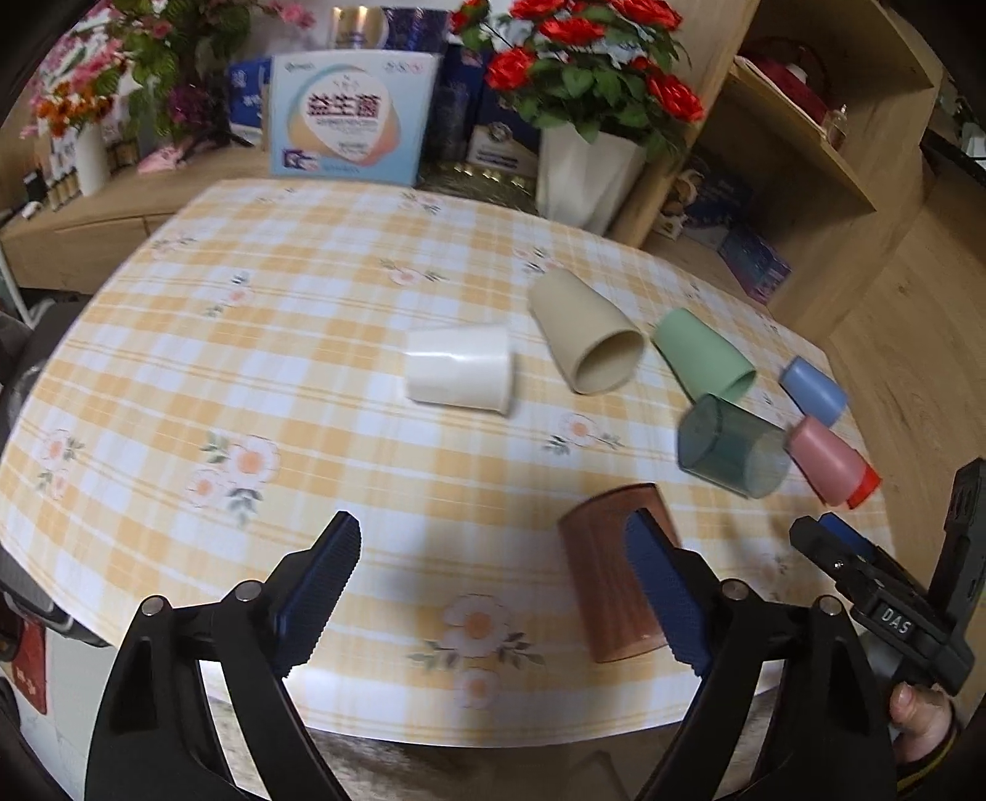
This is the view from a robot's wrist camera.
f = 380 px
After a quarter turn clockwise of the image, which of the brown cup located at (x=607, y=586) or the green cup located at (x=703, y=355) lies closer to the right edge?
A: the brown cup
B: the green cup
B: the green cup
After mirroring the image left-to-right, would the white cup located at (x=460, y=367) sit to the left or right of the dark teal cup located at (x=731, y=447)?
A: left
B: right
B: right
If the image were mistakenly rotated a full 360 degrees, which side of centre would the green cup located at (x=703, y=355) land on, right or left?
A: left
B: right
B: right
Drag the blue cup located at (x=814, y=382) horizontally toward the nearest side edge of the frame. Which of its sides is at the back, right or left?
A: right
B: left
B: left
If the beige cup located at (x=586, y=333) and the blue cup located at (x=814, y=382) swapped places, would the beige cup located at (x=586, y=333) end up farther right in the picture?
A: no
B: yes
B: yes
